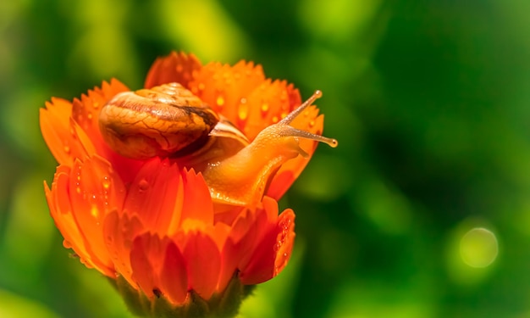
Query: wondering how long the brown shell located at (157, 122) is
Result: 1.7 centimeters
